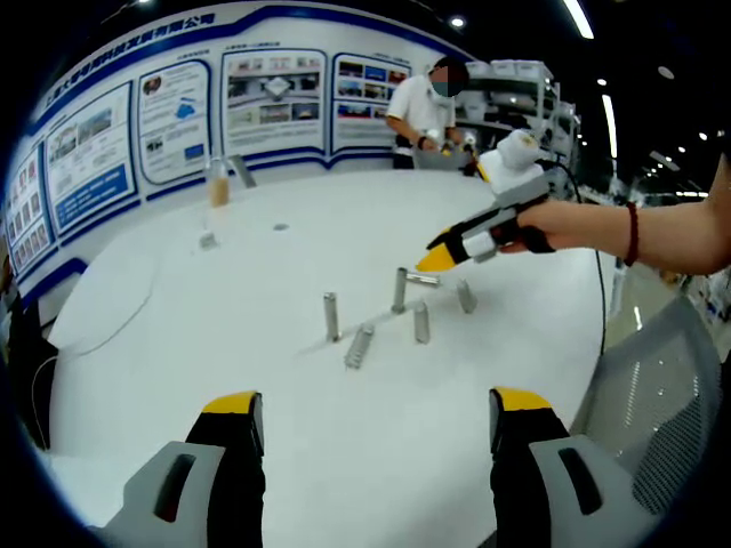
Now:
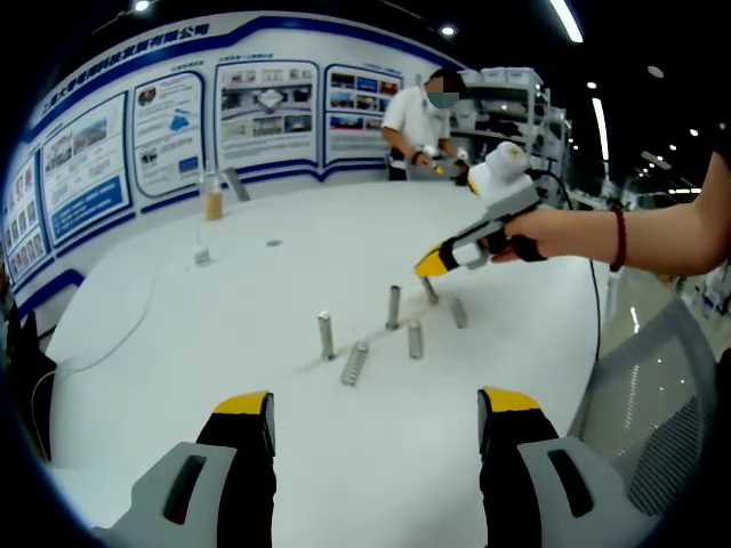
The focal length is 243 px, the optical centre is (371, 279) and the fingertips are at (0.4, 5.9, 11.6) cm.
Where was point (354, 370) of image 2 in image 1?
[359, 352]
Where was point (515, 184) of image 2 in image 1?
[527, 172]
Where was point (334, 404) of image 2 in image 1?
[336, 387]
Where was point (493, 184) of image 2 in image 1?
[505, 171]
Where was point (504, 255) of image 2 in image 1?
[512, 245]
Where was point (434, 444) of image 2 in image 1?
[439, 433]
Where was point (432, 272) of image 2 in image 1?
[440, 263]
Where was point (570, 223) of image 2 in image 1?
[582, 215]
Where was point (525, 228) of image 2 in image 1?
[537, 219]
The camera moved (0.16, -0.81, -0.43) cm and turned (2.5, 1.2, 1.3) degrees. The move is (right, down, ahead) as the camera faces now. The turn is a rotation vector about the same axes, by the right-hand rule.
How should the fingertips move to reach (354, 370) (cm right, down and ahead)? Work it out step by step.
Same point in image 1: (359, 352)
Lens distortion: small
With the camera's turn undone = (359, 352) rotated by (-2.5, -1.2, -1.3) degrees = (355, 364)
Shift in y = 364 - 370 = -6 px, too small to triangulate
Estimated depth ≈ 23.5 cm
Right of the camera ≈ -1.7 cm
Down from the camera ≈ 9.2 cm
From the fingertips = (right, down, depth) - fingertips = (-1.7, 9.2, 23.5) - (0.4, 5.9, 11.6) = (-2.1, 3.3, 11.9) cm
Between the fingers? no
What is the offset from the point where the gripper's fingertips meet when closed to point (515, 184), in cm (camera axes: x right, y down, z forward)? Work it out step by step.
Same point in image 1: (527, 172)
Lens distortion: too large to triangulate
Estimated depth ≈ 20.7 cm
Right of the camera ≈ 15.1 cm
Down from the camera ≈ -10.0 cm
From the fingertips = (right, down, depth) - fingertips = (15.1, -10.0, 20.7) - (0.4, 5.9, 11.6) = (14.7, -15.9, 9.1) cm
Between the fingers? no
